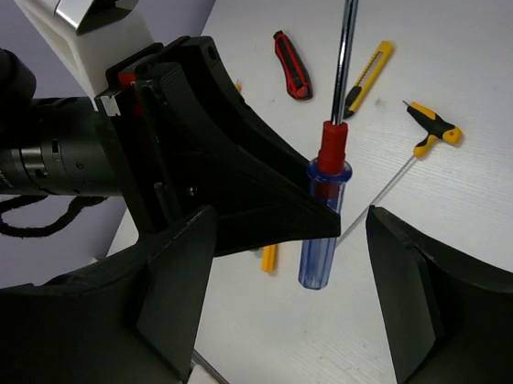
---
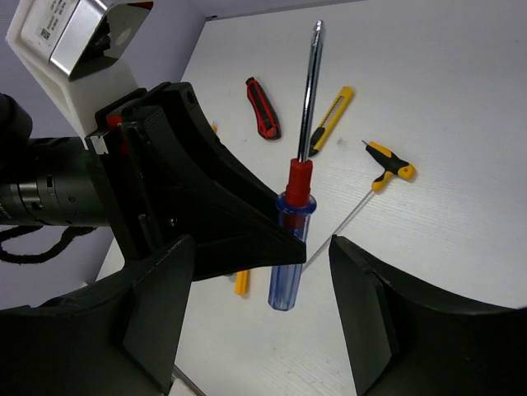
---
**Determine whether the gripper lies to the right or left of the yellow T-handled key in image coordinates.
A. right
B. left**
B

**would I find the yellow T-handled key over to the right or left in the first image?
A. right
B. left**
A

